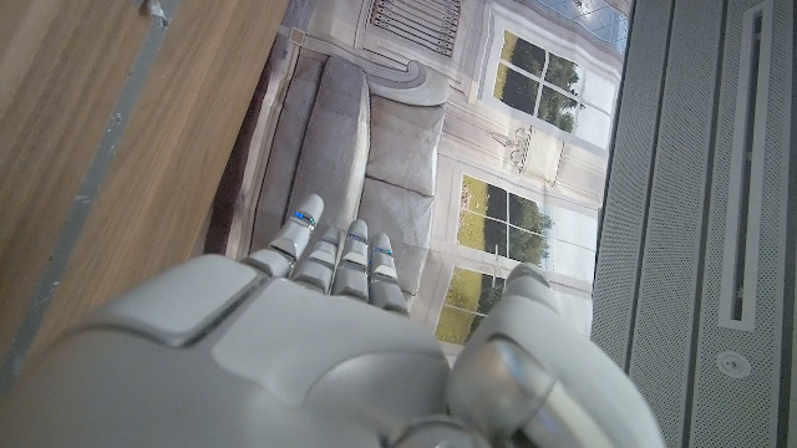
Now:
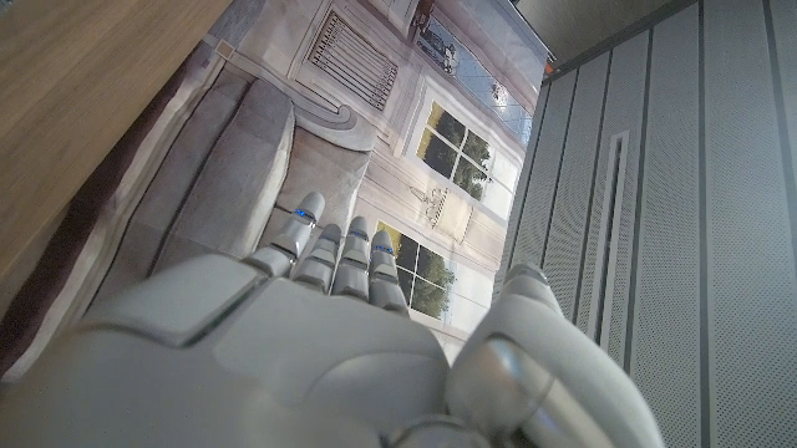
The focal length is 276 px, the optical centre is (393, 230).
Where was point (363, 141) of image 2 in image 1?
[435, 94]
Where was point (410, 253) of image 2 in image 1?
[500, 202]
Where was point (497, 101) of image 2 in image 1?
[580, 9]
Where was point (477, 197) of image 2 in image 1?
[568, 129]
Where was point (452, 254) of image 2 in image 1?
[546, 197]
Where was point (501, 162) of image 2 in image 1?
[593, 82]
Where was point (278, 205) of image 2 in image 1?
[368, 175]
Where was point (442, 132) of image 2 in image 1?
[519, 63]
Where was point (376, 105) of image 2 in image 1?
[444, 51]
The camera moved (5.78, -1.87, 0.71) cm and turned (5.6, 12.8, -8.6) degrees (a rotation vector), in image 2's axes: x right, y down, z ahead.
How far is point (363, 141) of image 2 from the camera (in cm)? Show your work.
In image 1: (435, 94)
Lens distortion: small, but non-square pixels can throw off triangulation
Estimated depth ≈ 61.6 cm
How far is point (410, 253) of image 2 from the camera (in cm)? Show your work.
In image 1: (500, 202)
Lens distortion: small
With the camera's turn undone = (500, 202) rotated by (-5.6, -12.8, 8.6) degrees = (434, 241)
Shift in x = 434 − 410 = 24 px
Pixels from centre = 434 − 393 = 41 px
Depth = (focal length × move right − pixels from centre × move ahead) / shift = (276 × 5.78 − 41 × 0.71) / 24 = (1595.28 − 29.11) / 24 = 1566.17 / 24 = 65.3 cm
